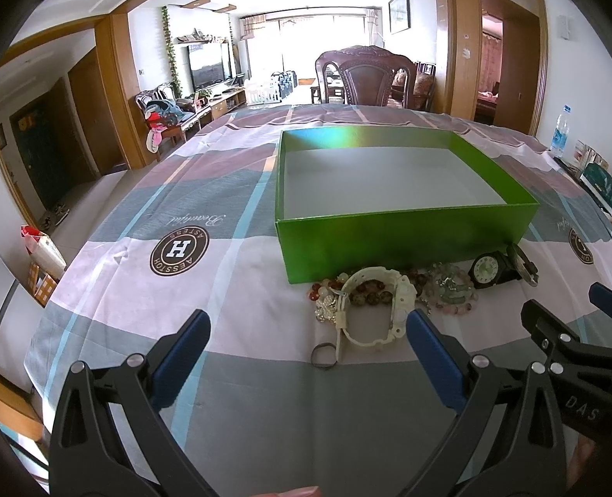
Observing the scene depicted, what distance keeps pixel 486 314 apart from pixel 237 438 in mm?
231

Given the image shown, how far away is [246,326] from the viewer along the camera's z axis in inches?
7.36

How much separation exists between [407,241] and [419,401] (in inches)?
5.00

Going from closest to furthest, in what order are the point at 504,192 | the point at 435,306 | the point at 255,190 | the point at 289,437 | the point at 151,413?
the point at 151,413, the point at 289,437, the point at 435,306, the point at 504,192, the point at 255,190

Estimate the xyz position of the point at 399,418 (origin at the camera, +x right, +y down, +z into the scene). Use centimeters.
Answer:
(6.4, 11.8, 12.6)

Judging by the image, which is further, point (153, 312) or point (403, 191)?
point (403, 191)

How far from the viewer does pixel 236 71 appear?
415.1 centimetres

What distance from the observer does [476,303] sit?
179mm

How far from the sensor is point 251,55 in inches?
158.14

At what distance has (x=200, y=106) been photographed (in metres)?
2.824

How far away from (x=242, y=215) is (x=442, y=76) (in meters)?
2.476

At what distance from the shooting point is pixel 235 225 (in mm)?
279

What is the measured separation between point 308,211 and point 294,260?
0.106 m

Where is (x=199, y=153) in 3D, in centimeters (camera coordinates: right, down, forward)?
(-24.1, -21.4, 47.1)

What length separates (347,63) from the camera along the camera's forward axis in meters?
0.795

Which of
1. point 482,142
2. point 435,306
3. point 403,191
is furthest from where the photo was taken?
point 482,142

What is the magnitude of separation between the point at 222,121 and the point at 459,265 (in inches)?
28.40

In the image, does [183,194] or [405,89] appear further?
[405,89]

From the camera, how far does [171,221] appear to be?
0.977 feet

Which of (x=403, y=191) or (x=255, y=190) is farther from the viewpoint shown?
(x=255, y=190)

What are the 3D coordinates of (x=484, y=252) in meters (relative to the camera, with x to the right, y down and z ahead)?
(0.194, 0.006, 0.207)

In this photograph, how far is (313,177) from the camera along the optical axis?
0.335m

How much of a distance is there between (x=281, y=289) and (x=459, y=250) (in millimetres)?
176
